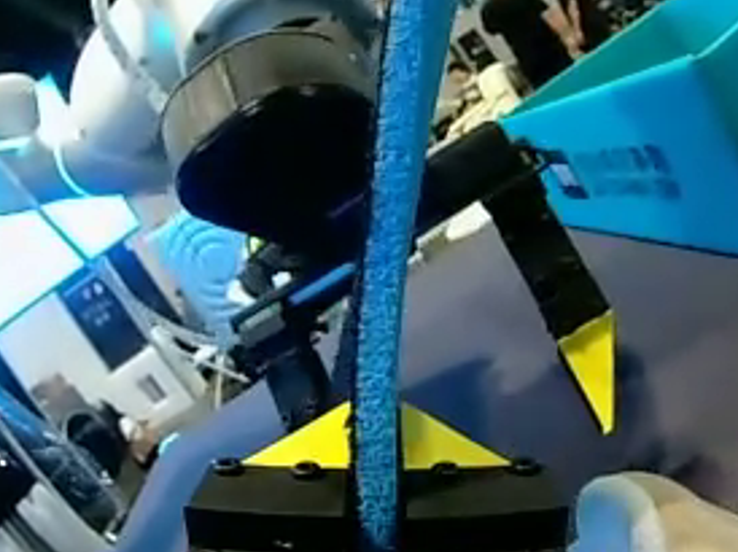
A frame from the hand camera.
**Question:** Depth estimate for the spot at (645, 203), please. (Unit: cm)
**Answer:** The spot at (645, 203) sits about 40.6 cm away.

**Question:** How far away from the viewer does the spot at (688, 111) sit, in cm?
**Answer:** Depth: 28.7 cm.

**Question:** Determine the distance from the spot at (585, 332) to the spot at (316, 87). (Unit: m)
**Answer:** Best guess: 0.112 m.

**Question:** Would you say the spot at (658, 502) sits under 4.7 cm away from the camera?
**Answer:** No.

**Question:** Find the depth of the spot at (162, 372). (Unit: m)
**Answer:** I'd estimate 4.372 m.

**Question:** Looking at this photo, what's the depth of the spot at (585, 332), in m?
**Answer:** I'd say 0.171 m.

